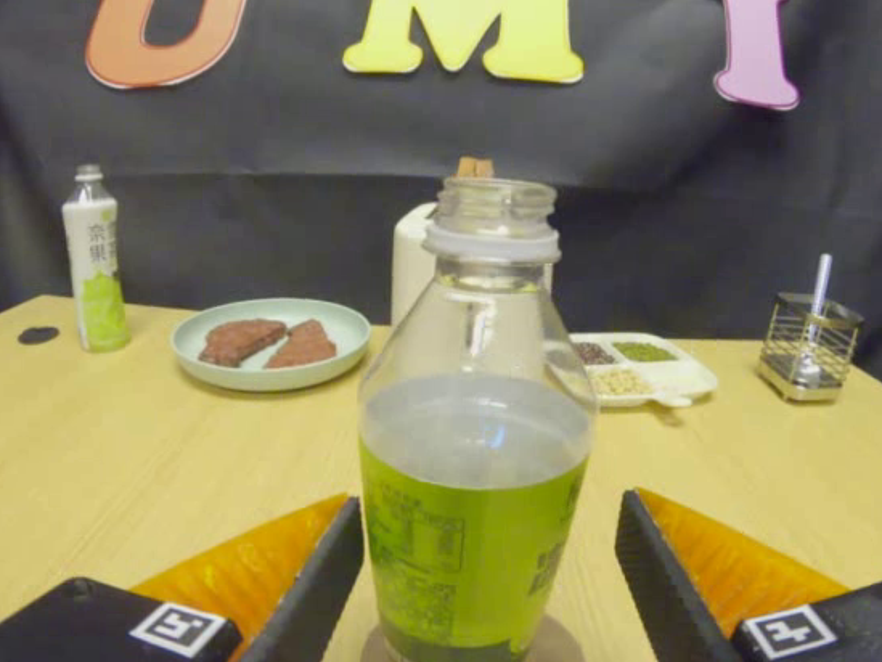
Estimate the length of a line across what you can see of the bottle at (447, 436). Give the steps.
True size ≈ 5.6 cm
Opposite edges: (360, 436), (592, 436)
Apparent size = 592 - 360 = 232 px
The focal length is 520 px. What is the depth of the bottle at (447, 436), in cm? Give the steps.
Depth = focal length * true size / apparent size = 520 * 5.6 / 232 = 12.6 cm
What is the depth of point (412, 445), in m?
0.11
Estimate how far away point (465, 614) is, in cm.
12.1
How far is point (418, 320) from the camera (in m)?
0.13
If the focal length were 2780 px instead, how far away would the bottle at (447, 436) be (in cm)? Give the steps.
Depth = focal length * true size / apparent size = 2780 * 5.6 / 232 = 67.1 cm
